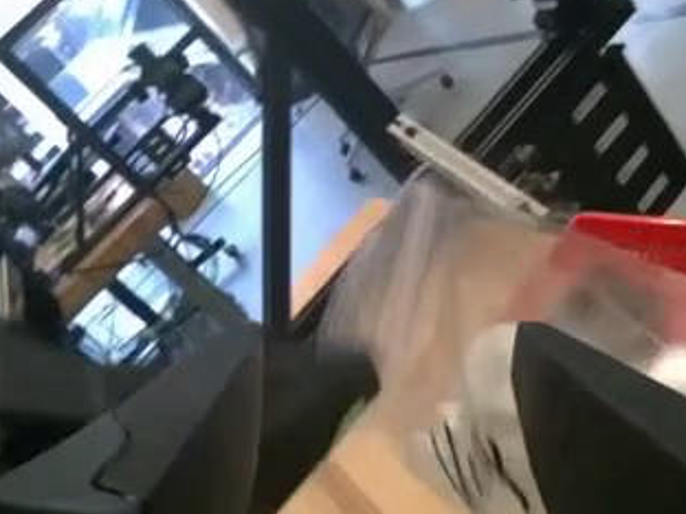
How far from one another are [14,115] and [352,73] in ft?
9.687

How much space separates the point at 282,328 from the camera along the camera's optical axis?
2.030ft

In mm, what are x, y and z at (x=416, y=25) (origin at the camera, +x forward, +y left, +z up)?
(4358, -456, 1437)

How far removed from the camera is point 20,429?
0.142m

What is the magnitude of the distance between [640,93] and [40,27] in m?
3.785

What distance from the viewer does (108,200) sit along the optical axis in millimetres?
2060

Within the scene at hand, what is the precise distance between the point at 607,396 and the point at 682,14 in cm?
268.1

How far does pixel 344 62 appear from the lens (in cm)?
59.1

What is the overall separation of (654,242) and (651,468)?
34.2cm

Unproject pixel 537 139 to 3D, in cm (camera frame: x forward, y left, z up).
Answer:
(67.9, -18.6, 11.3)

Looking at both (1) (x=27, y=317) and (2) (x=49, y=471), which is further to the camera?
(1) (x=27, y=317)

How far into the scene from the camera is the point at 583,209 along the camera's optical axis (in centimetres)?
70.7

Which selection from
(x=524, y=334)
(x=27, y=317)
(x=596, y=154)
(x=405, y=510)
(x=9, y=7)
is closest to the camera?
(x=524, y=334)

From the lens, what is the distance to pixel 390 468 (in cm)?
47.9

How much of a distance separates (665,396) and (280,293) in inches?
21.23

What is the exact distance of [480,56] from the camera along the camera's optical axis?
331.8 centimetres

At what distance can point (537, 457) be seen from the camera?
97 millimetres

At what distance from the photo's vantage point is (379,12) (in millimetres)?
4244

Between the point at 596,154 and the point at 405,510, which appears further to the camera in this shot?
the point at 596,154

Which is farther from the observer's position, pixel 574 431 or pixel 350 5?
pixel 350 5

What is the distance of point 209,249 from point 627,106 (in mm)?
3086

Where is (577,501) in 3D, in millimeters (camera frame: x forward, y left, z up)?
(86, -28, -29)

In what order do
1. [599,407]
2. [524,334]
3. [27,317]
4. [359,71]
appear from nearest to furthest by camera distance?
[599,407] → [524,334] → [27,317] → [359,71]
